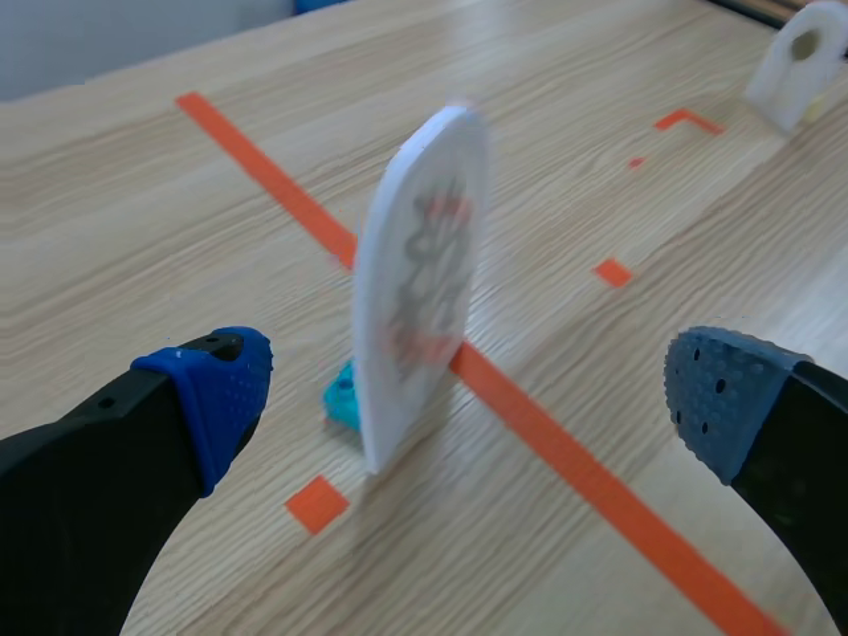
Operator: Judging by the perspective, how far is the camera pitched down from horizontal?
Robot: About 53°.
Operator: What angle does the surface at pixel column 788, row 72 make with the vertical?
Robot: About 4°.
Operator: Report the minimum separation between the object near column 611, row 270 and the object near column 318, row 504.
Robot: About 19.7 cm.
